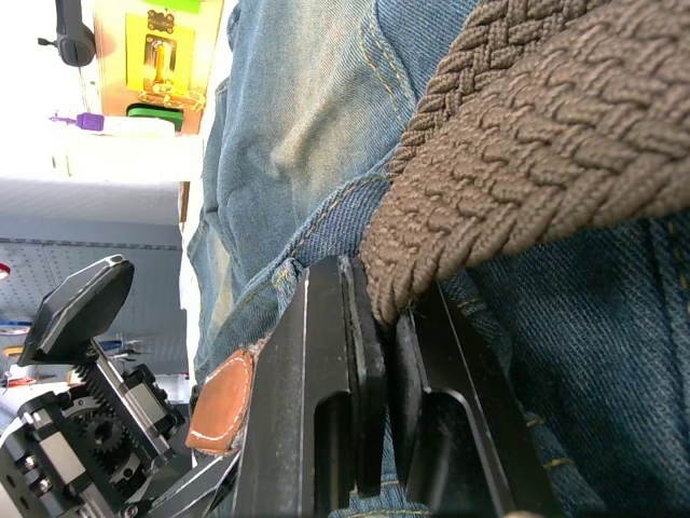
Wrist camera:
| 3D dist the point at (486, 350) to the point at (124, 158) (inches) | 24 |
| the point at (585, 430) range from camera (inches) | 3 |
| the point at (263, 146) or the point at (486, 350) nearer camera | point at (486, 350) |
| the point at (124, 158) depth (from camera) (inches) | 22 |
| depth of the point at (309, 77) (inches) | 7 |
